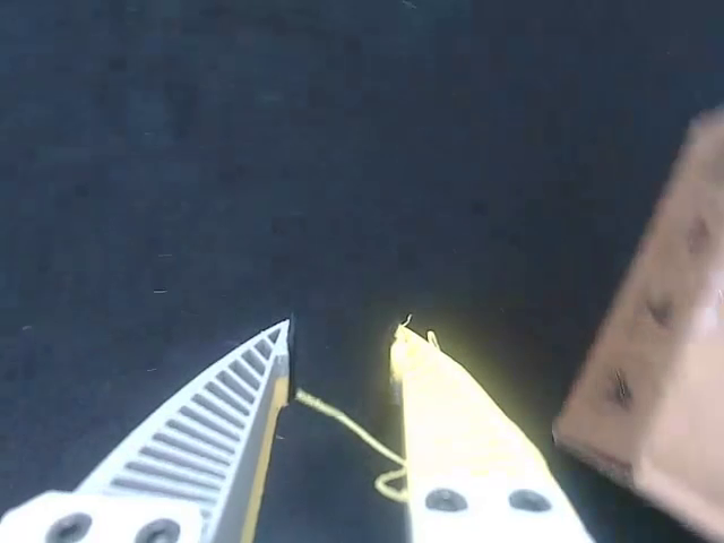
Query: Tell me the distance between the camera and point (334, 96). Write numbers in words.
Result: Eight inches.
Query: Which one is deeper in the image, the box at pixel (661, 375) or point (251, 415)?
Result: The box at pixel (661, 375).
Query: Can you estimate how far point (251, 415) is from the box at pixel (661, 375)? Write numbers in words.
Result: Six inches.
Query: How far is point (306, 378) from where the picture was taken? Write numbers in words.
Result: Eight inches.
Query: Of point (220, 516) and point (501, 70), which one is farther from the camera?
Result: Point (501, 70).
Query: Find the distance between point (502, 480) and the camera. Write numbers in words.
Result: Three inches.
Query: How far does point (344, 376) lie from the point of view of this shot? Write numbers in words.
Result: Eight inches.
Query: I'm wondering how far point (220, 516) is from point (344, 376). Write numbers in words.
Result: Five inches.
